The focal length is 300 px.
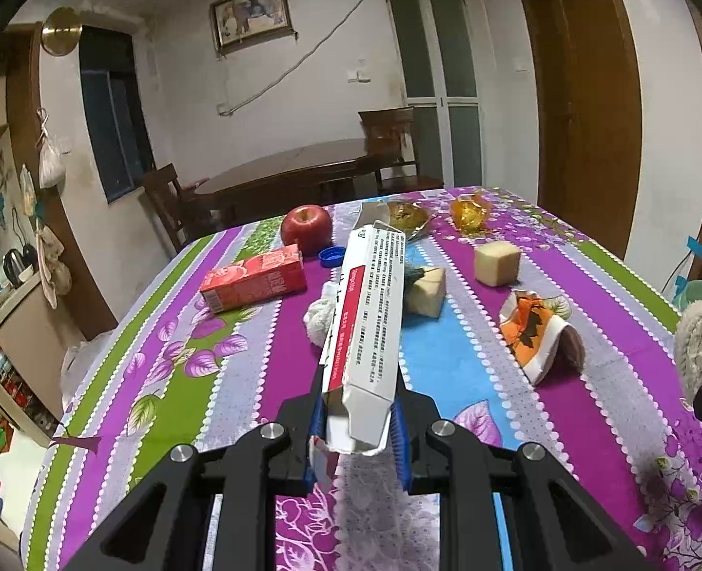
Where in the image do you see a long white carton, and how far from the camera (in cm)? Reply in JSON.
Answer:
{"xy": [368, 321], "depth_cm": 11.2}

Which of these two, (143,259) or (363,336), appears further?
(143,259)

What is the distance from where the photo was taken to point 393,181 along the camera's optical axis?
2230mm

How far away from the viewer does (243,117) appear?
6.399ft

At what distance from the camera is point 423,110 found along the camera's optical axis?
2115mm

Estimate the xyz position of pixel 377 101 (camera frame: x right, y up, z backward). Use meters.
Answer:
(0.194, 1.422, -1.998)

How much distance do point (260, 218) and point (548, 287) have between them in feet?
4.253

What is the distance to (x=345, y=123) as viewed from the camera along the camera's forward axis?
2.070 m

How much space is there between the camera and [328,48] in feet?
5.705

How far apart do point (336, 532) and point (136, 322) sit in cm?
41.4

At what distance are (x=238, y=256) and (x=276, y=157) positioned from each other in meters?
1.580

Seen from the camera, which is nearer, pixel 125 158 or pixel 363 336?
pixel 363 336

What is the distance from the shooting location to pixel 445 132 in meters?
2.225

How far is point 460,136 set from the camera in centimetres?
224.3

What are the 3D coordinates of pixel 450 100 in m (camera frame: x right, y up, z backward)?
(0.811, 1.562, -2.070)

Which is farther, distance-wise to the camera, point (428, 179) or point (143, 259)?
point (428, 179)

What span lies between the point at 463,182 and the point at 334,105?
1309mm

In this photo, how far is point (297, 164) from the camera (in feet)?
4.305
